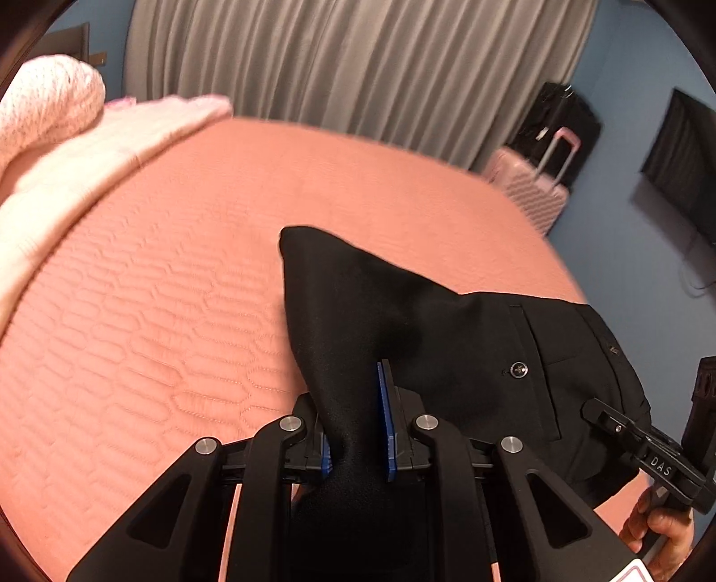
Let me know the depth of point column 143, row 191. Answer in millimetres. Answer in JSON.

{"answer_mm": 374}

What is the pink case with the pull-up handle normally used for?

It is normally used for carrying clothes and belongings when travelling.

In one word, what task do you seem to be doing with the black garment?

Folding

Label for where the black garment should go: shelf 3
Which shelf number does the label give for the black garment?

The label says the black garment should go on shelf 3.

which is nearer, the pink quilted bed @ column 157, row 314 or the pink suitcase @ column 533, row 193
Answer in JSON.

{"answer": "pink quilted bed"}

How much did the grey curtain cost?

I can't tell the curtain's price from this photo.

